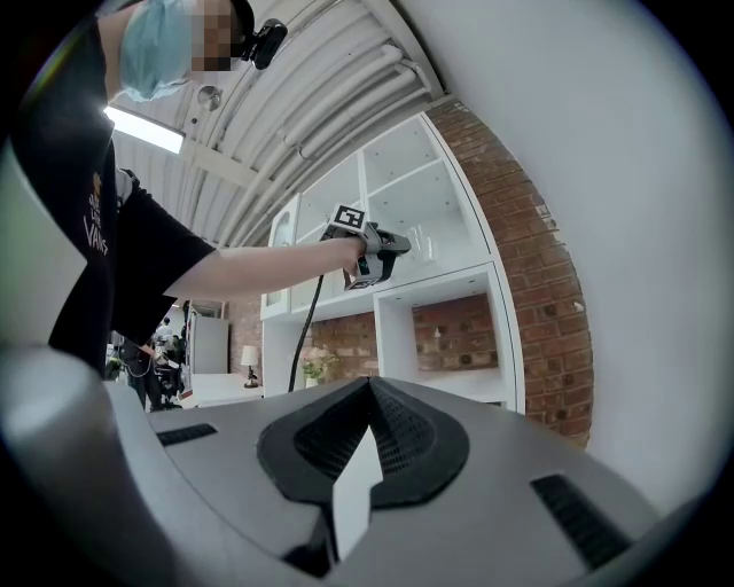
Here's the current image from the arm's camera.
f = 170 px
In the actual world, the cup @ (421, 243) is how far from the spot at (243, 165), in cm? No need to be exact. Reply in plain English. The straight-line distance between the cup @ (421, 243) and the spot at (243, 165) is 217 centimeters.
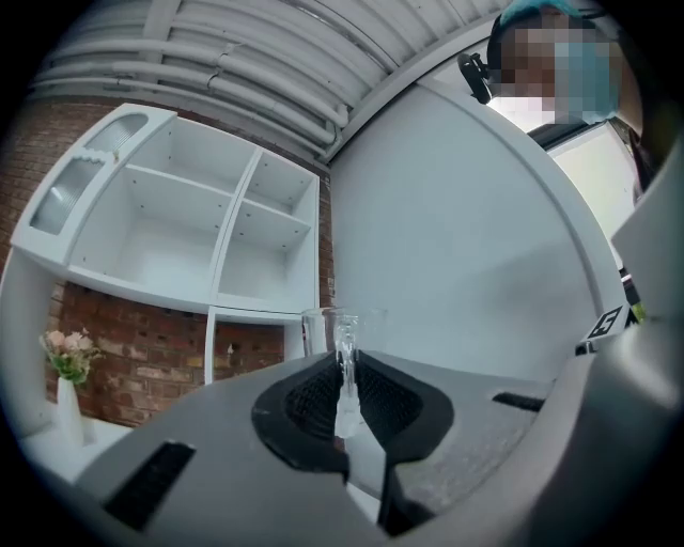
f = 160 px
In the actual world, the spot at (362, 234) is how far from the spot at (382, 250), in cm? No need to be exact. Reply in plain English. The straight-line distance between the spot at (362, 234) and the spot at (382, 250) is 19 centimeters.
